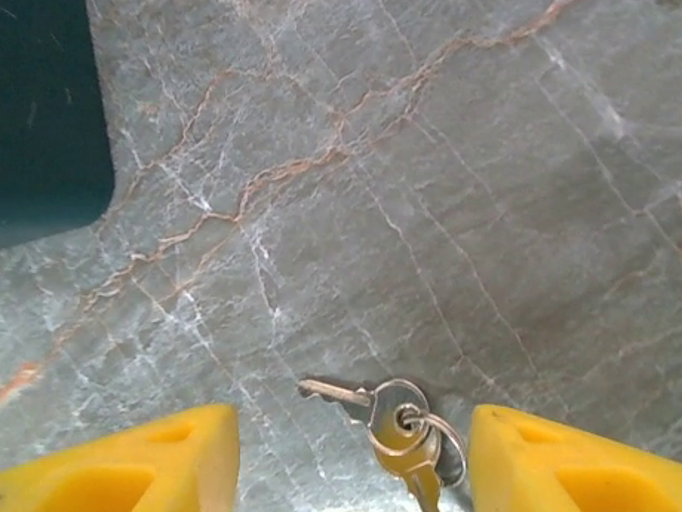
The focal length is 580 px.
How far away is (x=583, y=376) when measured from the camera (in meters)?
0.105

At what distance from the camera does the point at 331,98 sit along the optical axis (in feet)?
0.397

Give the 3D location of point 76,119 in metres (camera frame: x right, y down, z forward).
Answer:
(-0.065, -0.033, 0.140)

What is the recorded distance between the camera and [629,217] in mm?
99

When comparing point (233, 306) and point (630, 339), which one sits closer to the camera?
point (630, 339)

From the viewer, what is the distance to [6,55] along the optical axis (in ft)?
0.411

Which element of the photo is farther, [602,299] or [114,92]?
[114,92]

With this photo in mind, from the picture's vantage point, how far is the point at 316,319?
0.127 meters

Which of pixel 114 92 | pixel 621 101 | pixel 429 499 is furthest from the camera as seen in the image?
pixel 114 92

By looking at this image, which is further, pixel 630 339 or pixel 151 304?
pixel 151 304

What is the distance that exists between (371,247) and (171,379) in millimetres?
64

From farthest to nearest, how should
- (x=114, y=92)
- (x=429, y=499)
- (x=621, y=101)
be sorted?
(x=114, y=92) → (x=429, y=499) → (x=621, y=101)

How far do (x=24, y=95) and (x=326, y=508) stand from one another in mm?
113

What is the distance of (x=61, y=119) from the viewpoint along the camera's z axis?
136 mm

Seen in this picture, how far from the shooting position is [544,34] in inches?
4.00

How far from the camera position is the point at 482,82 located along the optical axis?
107mm

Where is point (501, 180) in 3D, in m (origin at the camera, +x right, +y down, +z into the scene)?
(0.030, -0.014, 0.108)

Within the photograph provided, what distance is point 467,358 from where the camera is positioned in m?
0.114

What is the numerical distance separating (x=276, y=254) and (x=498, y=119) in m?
0.056

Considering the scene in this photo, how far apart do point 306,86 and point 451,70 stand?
0.032 meters

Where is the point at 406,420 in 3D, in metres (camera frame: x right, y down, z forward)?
(0.013, 0.033, 0.120)

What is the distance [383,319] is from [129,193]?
0.242ft

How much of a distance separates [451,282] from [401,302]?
0.037 ft
